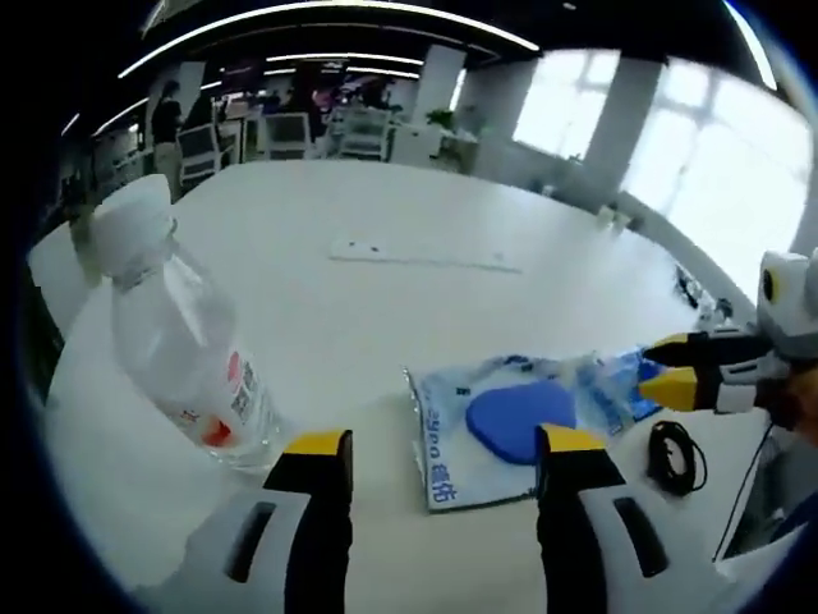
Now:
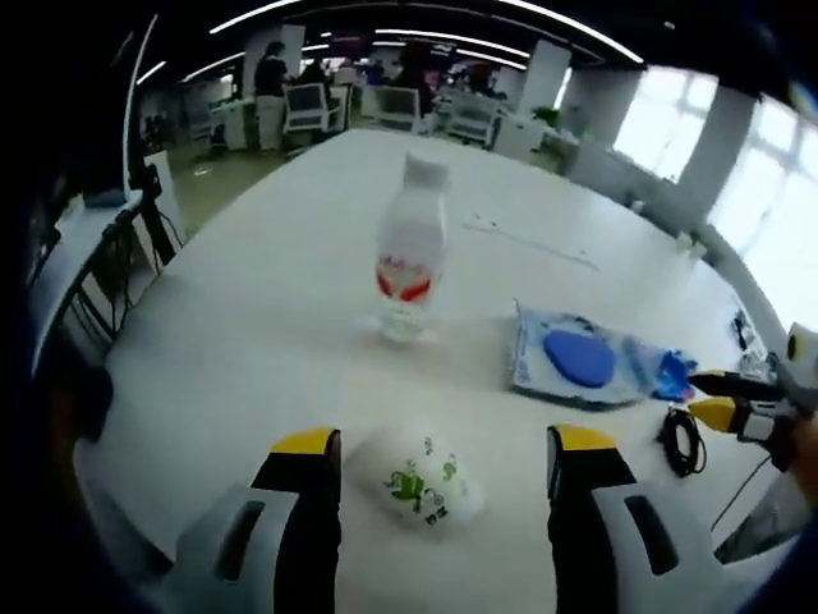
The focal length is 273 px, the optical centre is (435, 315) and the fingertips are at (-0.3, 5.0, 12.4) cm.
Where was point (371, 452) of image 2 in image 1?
out of view
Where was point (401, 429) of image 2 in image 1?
out of view
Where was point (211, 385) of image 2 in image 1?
out of view
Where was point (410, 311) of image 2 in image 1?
[235, 453]
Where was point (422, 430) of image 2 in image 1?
out of view
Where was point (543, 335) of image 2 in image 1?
[464, 408]
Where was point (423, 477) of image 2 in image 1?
out of view
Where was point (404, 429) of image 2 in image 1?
out of view
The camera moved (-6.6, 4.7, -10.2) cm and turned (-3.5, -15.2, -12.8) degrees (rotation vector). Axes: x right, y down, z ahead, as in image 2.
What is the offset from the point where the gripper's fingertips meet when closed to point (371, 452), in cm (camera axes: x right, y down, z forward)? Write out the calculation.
Same point in image 1: out of view, so can't triangulate
Depth ≈ 14.5 cm
Right of the camera ≈ -3.9 cm
Down from the camera ≈ 8.2 cm
From the fingertips = (right, down, depth) - fingertips = (-3.9, 8.2, 14.5) - (-0.3, 5.0, 12.4) = (-3.6, 3.2, 2.1) cm
Between the fingers? no
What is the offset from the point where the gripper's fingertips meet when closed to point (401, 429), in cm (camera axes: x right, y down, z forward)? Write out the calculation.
Same point in image 1: out of view, so can't triangulate
Depth ≈ 15.4 cm
Right of the camera ≈ -2.0 cm
Down from the camera ≈ 6.9 cm
From the fingertips = (right, down, depth) - fingertips = (-2.0, 6.9, 15.4) - (-0.3, 5.0, 12.4) = (-1.7, 1.9, 3.0) cm
Between the fingers? no
